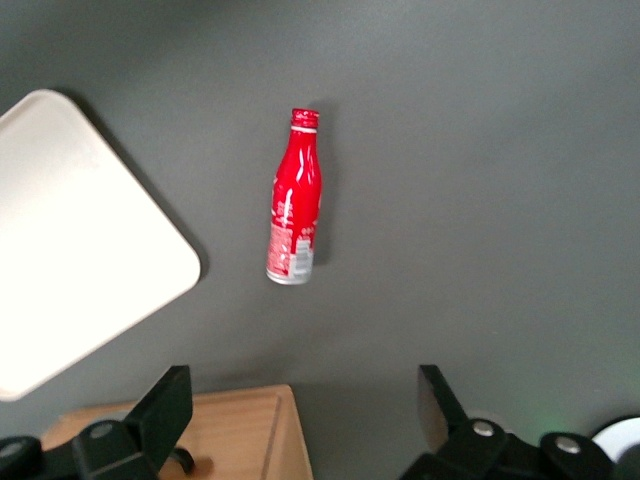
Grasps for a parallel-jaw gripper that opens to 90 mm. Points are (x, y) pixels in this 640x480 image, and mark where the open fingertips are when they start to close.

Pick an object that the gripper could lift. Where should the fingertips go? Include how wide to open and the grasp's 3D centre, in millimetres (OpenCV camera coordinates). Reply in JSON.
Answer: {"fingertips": [[264, 193], [329, 201]], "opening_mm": 71, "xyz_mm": [-30, -47, 422]}

